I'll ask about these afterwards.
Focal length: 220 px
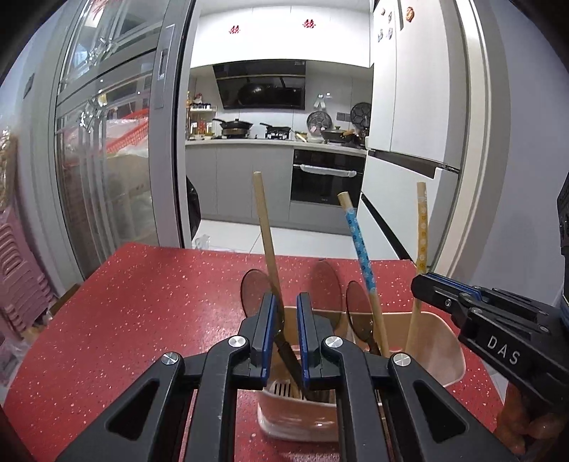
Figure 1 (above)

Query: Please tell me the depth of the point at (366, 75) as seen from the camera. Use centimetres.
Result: 161.7 cm.
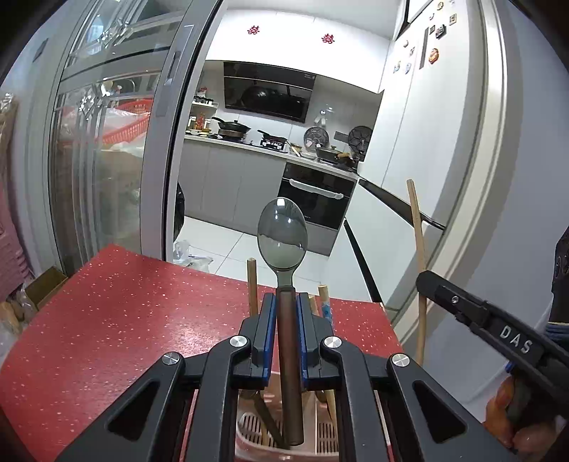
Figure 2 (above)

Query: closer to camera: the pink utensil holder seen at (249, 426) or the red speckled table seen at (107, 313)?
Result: The pink utensil holder.
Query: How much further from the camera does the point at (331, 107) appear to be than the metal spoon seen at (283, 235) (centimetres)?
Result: 172.8 cm.
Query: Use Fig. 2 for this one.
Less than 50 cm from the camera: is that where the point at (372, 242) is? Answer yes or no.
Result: No.
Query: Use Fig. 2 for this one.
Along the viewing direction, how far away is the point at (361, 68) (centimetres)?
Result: 132.6 cm.
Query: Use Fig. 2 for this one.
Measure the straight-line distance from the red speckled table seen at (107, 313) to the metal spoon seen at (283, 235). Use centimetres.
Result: 37.0 cm.
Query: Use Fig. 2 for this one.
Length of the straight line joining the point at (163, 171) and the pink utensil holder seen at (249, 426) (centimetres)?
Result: 46.1 cm.
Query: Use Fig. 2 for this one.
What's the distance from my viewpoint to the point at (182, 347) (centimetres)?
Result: 28.7 cm.
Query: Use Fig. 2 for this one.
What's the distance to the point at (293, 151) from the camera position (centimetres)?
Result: 178.6 cm.
